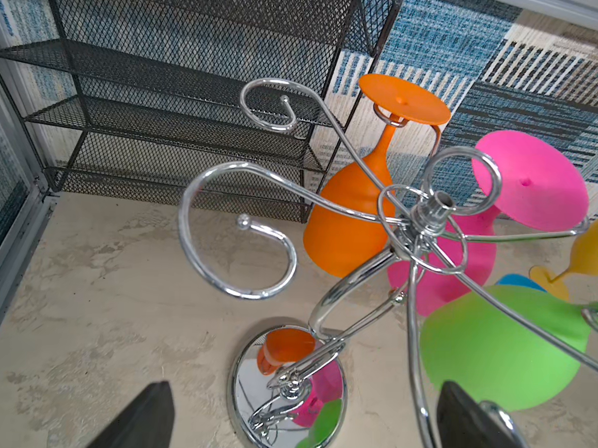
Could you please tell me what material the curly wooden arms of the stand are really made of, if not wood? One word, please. Metal
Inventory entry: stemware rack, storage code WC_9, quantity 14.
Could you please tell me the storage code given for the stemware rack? The storage code for the stemware rack is WC_9.
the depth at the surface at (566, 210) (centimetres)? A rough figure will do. 22 centimetres
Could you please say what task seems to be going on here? Colourful stemmed cups seem to be getting hung on, or taken off, a metal rack.
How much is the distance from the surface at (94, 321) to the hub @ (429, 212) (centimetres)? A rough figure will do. 42 centimetres
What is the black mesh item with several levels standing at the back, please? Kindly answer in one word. Shelf
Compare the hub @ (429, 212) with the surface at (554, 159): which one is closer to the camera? The hub @ (429, 212)
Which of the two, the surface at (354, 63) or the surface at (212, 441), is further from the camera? The surface at (354, 63)
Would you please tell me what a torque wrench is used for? Tightening bolts to a set torque
